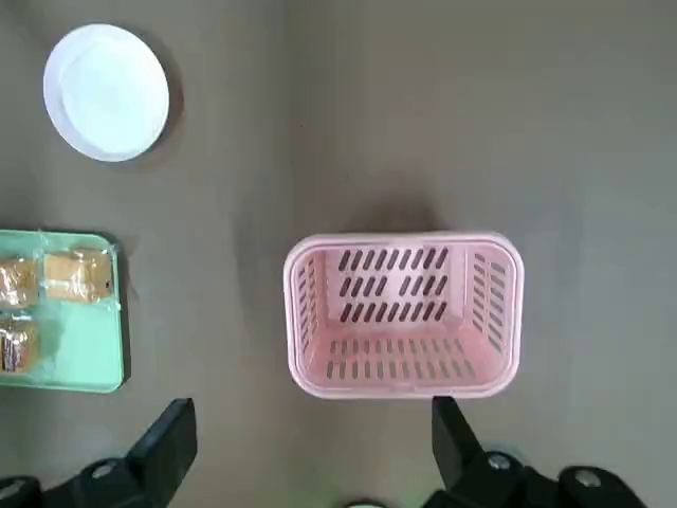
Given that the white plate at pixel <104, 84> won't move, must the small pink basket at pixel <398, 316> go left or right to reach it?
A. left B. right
A.
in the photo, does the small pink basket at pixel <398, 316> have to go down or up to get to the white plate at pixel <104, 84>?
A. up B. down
A.
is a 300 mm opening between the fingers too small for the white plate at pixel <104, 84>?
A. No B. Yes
A.
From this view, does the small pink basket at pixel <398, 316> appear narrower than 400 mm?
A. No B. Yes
B.
